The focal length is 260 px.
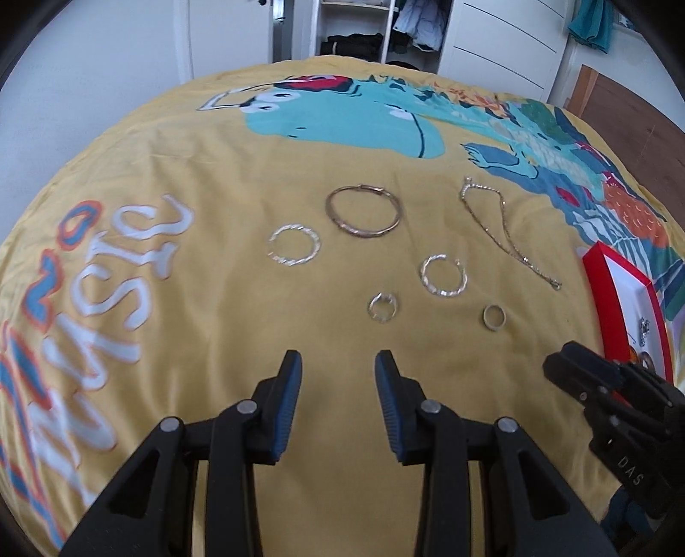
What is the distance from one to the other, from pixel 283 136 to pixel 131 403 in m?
0.334

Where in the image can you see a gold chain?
(505, 232)

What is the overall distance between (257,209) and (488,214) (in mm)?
242

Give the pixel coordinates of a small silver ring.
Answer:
(382, 307)

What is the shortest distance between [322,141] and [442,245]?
20.1 cm

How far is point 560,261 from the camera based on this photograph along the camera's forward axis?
0.226 m

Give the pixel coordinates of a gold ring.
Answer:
(493, 318)

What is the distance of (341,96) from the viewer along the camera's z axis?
42.7cm

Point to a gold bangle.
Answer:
(364, 210)

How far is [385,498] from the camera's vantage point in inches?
4.26

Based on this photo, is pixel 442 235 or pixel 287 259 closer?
pixel 287 259

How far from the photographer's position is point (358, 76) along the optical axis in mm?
558

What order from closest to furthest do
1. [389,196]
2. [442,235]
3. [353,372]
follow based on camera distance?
1. [353,372]
2. [442,235]
3. [389,196]

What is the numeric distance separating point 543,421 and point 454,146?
381mm

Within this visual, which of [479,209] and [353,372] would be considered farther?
[479,209]

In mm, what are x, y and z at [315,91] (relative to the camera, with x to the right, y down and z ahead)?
(-50, -416, 440)

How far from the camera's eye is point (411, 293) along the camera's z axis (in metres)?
0.189

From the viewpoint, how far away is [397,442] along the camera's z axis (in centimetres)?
7.1

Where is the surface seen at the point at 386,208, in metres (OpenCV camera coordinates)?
(0.044, -0.076, 0.238)

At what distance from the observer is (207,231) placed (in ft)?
0.664

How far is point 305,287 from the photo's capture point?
0.604ft
